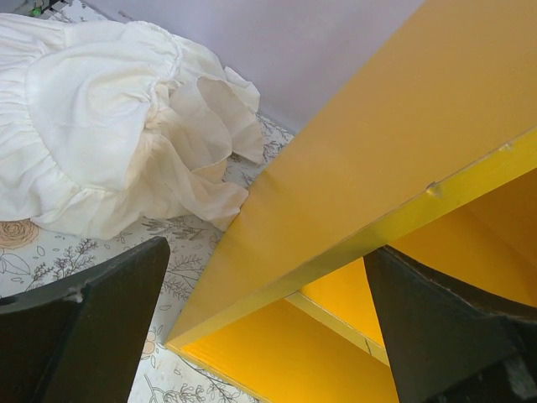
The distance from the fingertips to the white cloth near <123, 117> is eight inches.
